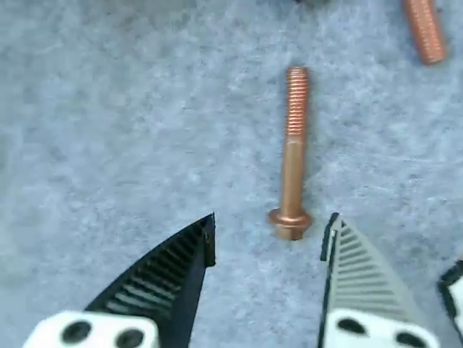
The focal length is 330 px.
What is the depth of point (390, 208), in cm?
14.5
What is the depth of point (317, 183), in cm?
14.6
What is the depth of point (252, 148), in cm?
14.4
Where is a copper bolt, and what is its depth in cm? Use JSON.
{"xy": [292, 144], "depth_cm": 13.5}
